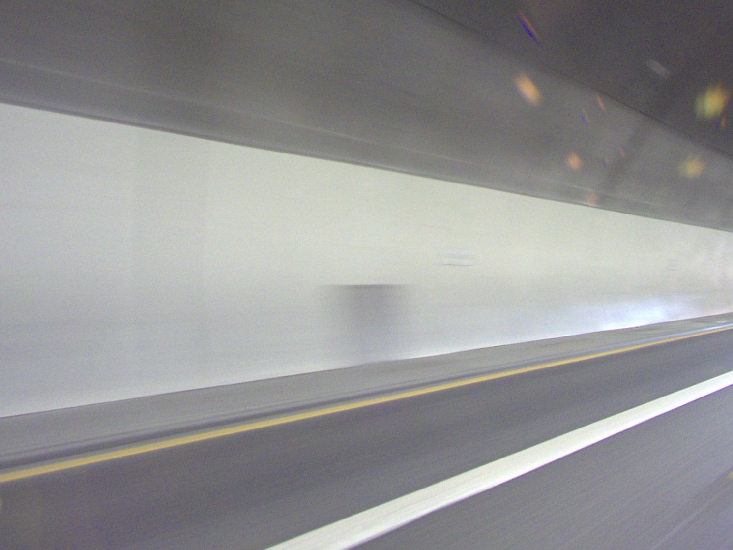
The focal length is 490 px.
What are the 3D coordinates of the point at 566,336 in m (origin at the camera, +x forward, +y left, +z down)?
(10.59, -4.46, 1.33)

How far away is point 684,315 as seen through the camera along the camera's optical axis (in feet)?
48.6

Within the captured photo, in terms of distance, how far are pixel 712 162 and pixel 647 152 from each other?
3.66 metres

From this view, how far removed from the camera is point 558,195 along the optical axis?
34.7 feet

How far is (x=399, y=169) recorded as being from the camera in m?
7.91

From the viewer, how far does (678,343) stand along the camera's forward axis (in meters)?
9.96

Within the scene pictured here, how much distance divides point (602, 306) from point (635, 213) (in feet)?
9.06

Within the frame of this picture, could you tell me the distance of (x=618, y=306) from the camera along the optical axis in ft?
41.1

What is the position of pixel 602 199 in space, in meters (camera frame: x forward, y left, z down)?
(11.54, -5.78, -1.78)

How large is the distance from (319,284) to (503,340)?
4.21 m

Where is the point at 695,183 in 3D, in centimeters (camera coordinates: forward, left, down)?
(1386, -981, -264)

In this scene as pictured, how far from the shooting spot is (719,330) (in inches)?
474

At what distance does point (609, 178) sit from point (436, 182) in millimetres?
5491

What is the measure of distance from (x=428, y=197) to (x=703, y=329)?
890cm

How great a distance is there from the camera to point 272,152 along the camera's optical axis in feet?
21.9

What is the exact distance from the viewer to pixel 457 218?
354 inches

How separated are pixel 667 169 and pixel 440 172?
808 centimetres

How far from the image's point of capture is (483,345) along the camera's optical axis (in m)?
9.23
